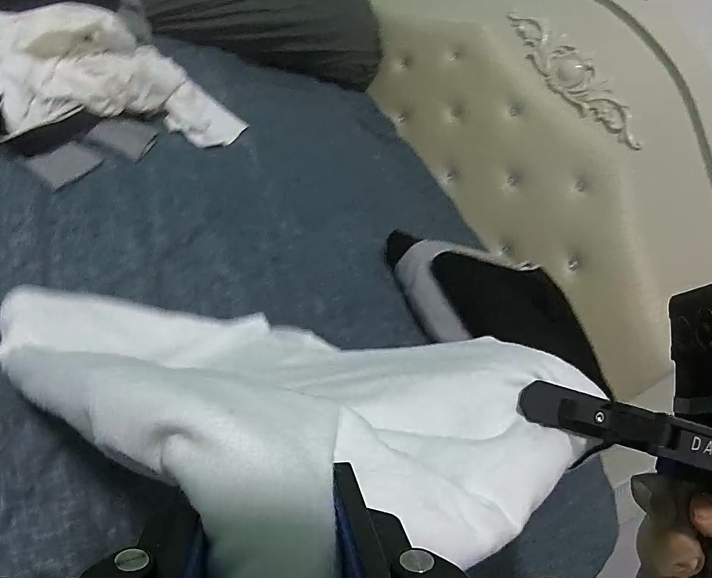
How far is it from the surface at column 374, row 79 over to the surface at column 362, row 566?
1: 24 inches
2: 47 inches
2
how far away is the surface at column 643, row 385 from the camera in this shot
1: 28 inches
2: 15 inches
1
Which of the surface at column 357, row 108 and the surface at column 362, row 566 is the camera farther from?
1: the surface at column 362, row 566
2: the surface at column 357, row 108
2
